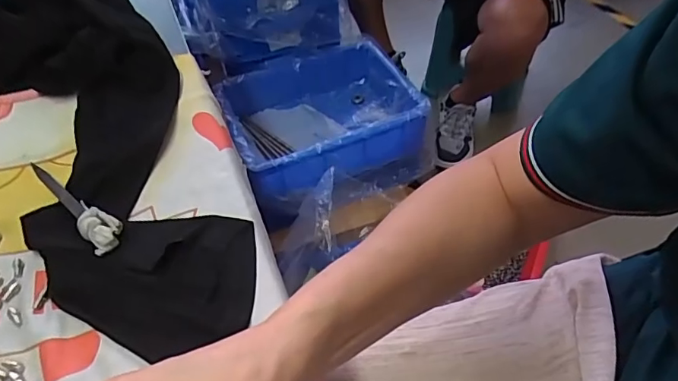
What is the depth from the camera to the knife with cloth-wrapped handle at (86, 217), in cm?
35.5
